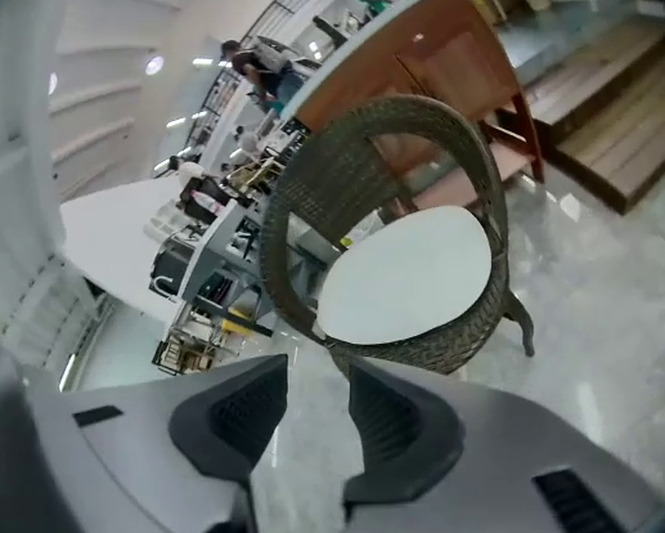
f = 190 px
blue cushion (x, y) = no blue cushion in this image
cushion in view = yes
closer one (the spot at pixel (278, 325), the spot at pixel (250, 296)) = spot at pixel (278, 325)
